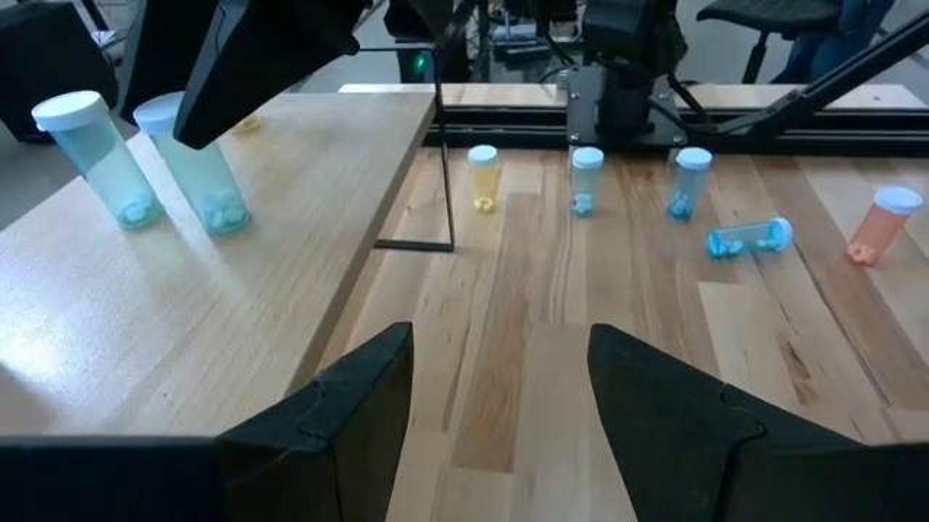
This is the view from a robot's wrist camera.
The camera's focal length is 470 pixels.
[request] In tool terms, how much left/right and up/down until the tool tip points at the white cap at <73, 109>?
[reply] Needs 179mm to the left and 50mm up to point at the white cap at <73, 109>.
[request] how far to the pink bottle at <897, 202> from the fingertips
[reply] roughly 387mm
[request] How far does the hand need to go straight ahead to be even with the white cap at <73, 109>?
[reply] 112mm.
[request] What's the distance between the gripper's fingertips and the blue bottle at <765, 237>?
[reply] The blue bottle at <765, 237> is 379mm away.
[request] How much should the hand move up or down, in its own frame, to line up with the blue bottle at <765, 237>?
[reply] For the arm to point straight at the blue bottle at <765, 237>, its up/down shift in the gripper's own frame is 58mm down.
